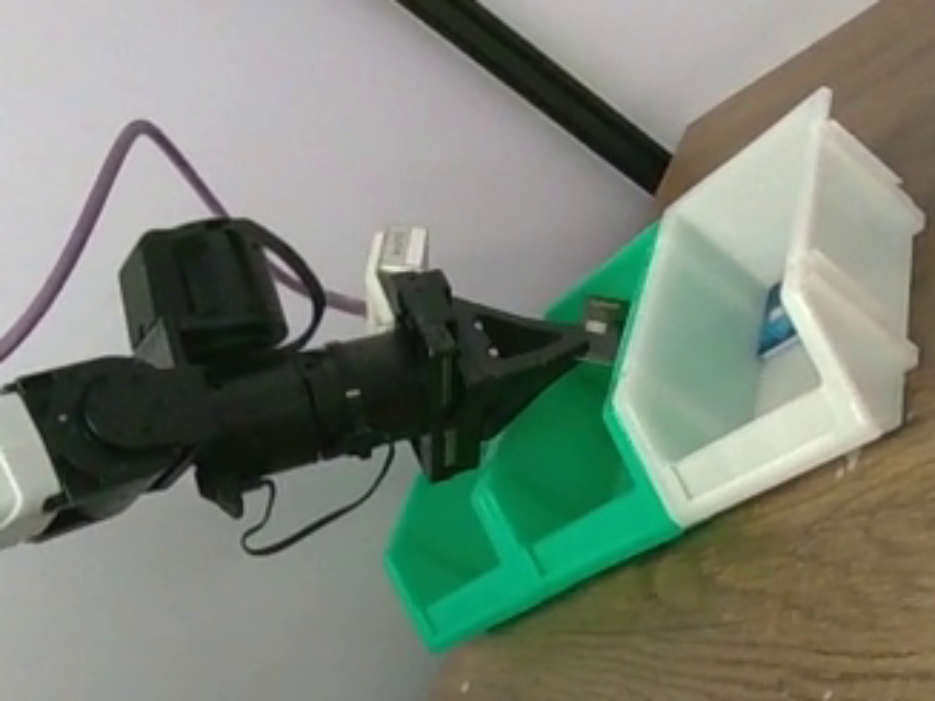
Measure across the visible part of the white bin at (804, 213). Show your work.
True span ≈ 17.8 cm
Edge pixels: (629, 434), (919, 211)
Apparent span = √((919 - 629)² + (434 - 211)²) = 366 px
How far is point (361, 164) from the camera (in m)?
0.849
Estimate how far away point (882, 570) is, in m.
0.437
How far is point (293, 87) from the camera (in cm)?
83.2
